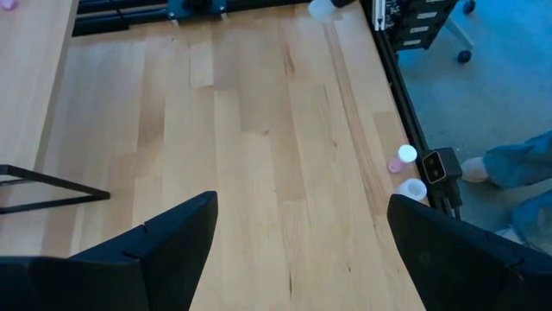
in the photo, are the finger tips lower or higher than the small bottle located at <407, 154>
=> In the photo, the finger tips appear lower than the small bottle located at <407, 154>.
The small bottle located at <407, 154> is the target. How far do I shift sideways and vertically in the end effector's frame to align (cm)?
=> Go 17.5 cm right and 7.7 cm down.
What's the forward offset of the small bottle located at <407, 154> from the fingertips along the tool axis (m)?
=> About 0.284 m, forward only.
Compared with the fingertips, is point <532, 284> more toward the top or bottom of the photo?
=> Point <532, 284> is nearer the bottom of the photo than the fingertips.
